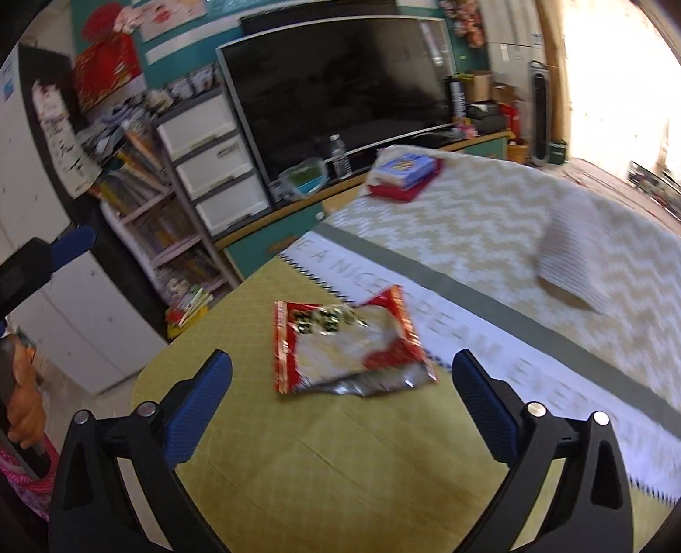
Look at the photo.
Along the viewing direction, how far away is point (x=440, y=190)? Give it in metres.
0.338m, roughly.

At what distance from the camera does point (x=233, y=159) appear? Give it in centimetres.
Its depth is about 102.7cm.

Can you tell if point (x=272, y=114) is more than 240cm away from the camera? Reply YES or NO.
NO

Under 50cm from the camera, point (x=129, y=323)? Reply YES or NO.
NO

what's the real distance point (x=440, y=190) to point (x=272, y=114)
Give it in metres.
Roughly 1.209m.

